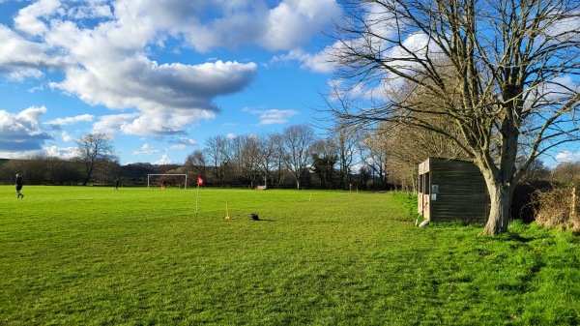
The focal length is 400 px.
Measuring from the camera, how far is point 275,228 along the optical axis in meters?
14.7

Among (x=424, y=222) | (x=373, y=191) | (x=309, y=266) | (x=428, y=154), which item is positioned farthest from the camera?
(x=373, y=191)

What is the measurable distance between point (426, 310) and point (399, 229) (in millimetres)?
9111

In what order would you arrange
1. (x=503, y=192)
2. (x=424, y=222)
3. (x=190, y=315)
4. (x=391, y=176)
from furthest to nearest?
1. (x=391, y=176)
2. (x=424, y=222)
3. (x=503, y=192)
4. (x=190, y=315)

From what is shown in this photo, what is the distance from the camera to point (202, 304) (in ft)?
18.9

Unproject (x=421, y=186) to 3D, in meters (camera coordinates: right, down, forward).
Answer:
(6.92, 1.22, 20.86)

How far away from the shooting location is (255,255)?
30.5ft

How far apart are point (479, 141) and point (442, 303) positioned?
6411 millimetres

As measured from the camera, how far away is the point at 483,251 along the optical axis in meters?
9.05

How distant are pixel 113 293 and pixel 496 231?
9.79 m

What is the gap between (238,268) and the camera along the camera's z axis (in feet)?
26.2

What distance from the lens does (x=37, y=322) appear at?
4.98 meters

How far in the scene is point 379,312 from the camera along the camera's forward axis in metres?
5.48

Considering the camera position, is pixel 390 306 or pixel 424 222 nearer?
pixel 390 306

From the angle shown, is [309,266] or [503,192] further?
[503,192]

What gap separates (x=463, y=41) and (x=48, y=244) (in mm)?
12513

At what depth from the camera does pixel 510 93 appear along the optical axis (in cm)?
1061

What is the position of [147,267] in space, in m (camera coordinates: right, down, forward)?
(-2.91, 2.13, 8.10)

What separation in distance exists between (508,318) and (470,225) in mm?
10198

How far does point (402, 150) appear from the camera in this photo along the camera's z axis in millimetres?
28062

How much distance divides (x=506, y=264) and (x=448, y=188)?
8953 millimetres

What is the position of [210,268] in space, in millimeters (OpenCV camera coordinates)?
(-1613, 2131, 8039)

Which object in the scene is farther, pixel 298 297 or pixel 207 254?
pixel 207 254
